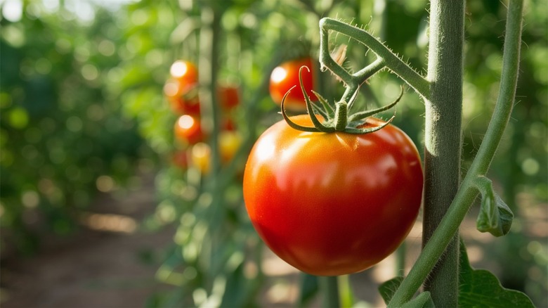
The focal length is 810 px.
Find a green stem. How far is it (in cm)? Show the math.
Location: (374, 47)
Edge pixels: (320, 31), (428, 84)
Size in pixels = sqrt((428 - 320)^2 + (84 - 31)^2) = 120 px
Real size: about 4.8 cm
Depth = focal length * real size / size in pixels = 810 * 4.8 / 120 = 32.4 cm
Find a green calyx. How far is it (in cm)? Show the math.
Location: (336, 114)
Edge pixels: (281, 108), (392, 119)
Size in pixels = sqrt((392 - 281)^2 + (119 - 108)^2) = 112 px
Real size: about 4.9 cm
Depth = focal length * real size / size in pixels = 810 * 4.9 / 112 = 35.4 cm
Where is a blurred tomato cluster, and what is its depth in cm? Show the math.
Location: (192, 119)
Edge pixels: (183, 60), (210, 169)
Size in pixels = sqrt((210 - 183)^2 + (169 - 60)^2) = 112 px
Real size: about 13.9 cm
Depth = focal length * real size / size in pixels = 810 * 13.9 / 112 = 100.5 cm
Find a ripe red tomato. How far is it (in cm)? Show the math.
Location: (333, 195)
Edge pixels: (244, 195), (420, 196)
Size in pixels = sqrt((420 - 244)^2 + (196 - 195)^2) = 176 px
Real size: about 7.5 cm
Depth = focal length * real size / size in pixels = 810 * 7.5 / 176 = 34.5 cm
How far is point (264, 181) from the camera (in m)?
0.36
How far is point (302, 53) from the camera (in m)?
0.68
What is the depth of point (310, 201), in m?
0.34
